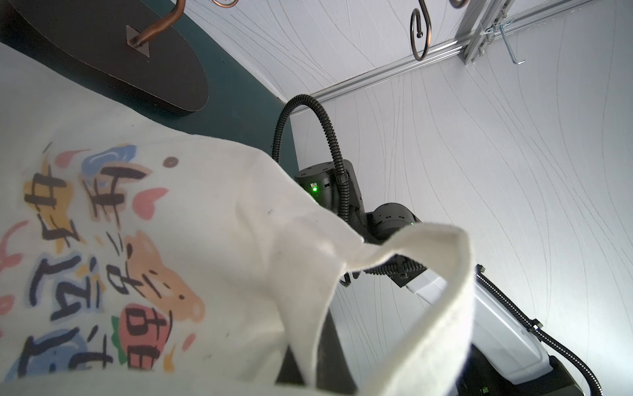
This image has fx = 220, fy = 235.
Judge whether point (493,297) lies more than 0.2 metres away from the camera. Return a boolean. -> True
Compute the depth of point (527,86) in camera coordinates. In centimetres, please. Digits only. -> 59
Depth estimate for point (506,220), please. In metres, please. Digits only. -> 0.58
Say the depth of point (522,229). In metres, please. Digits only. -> 0.57
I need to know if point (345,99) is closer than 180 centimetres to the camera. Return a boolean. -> True
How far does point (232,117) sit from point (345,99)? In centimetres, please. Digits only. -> 45
